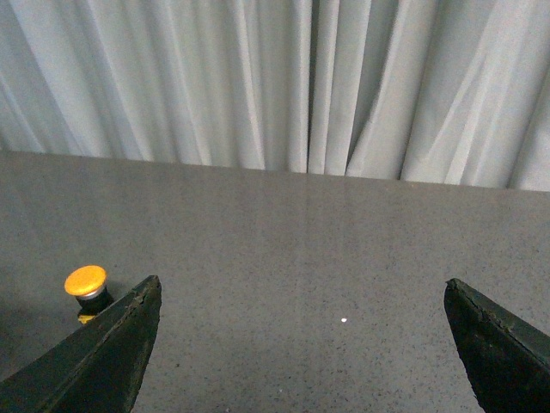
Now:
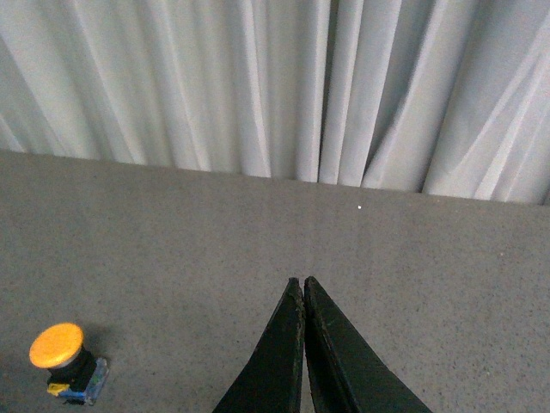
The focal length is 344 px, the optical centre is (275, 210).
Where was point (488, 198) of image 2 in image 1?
[457, 183]
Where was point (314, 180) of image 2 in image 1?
[303, 171]
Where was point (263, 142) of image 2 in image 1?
[257, 137]
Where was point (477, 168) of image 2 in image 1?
[444, 155]
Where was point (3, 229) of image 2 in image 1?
[29, 213]
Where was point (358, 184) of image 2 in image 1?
[343, 173]
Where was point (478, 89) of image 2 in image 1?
[438, 85]
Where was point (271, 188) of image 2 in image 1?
[264, 177]
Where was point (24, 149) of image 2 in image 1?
[44, 150]
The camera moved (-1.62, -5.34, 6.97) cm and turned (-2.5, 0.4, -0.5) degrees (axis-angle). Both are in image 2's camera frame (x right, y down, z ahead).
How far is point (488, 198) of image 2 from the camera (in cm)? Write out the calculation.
In image 1: (457, 183)
Lens distortion: small
Without the rotation = (457, 183) rotated by (2.5, -0.4, 0.5) degrees = (455, 170)
Shift in x = 455 - 488 = -33 px
Pixels from centre = 455 - 275 = 180 px
Depth = (focal length × move right - pixels from centre × move ahead) / shift = (344 × (-1.62) - 180 × 6.97) / (-33) = (-557.28 - 1254.6) / (-33) = -1811.88 / (-33) = 54.9 cm
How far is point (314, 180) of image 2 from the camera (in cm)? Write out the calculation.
In image 1: (303, 171)
Lens distortion: small
Without the rotation = (303, 171) rotated by (2.5, -0.4, 0.5) degrees = (301, 156)
Shift in y = 156 - 180 = -24 px
Pixels from centre = 156 - 210 = -54 px
Depth = (focal length × move down - pixels from centre × move ahead) / shift = (344 × (-5.34) - (-54) × 6.97) / (-24) = (-1836.96 - (-376.38)) / (-24) = -1460.58 / (-24) = 60.9 cm
